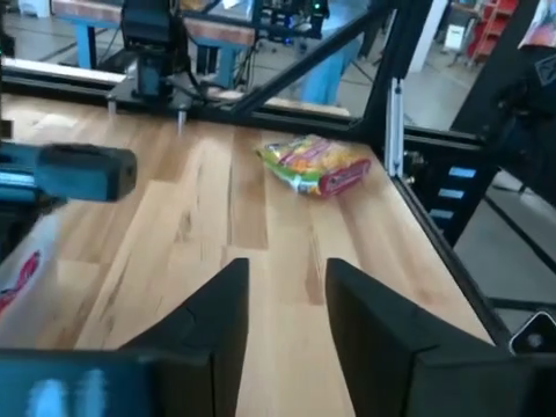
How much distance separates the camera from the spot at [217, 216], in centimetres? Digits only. 38.7
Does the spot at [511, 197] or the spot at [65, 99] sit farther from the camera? spot at [511, 197]
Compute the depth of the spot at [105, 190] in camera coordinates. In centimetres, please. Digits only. 14.9
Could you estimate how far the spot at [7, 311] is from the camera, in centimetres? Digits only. 19.0
